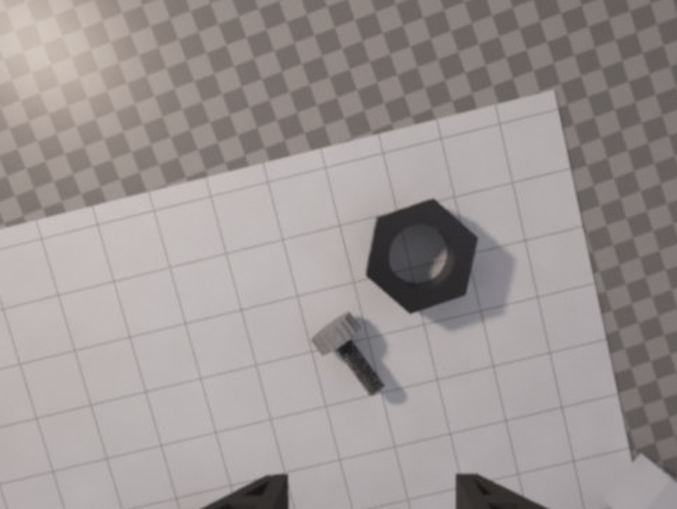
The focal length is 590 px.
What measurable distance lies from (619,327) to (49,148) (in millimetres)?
245

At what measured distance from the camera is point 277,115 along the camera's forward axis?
24.1cm

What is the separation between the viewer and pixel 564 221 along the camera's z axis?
0.781ft

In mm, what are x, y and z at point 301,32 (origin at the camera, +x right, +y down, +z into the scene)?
(-15, -88, 238)

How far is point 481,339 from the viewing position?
0.796 feet

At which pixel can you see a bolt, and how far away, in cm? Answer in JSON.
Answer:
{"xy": [351, 354], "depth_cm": 23.2}

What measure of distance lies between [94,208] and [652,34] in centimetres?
23.4

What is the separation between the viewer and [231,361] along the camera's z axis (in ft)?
0.81

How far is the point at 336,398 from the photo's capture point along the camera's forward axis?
247mm

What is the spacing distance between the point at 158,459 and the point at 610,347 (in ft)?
0.64

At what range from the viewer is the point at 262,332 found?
0.807 ft

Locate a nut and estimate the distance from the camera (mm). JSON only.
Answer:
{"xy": [445, 279], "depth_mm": 221}

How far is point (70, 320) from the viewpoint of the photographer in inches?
9.80

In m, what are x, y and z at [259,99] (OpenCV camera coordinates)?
(-0.031, -0.062, 0.241)

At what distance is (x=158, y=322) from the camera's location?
247 mm
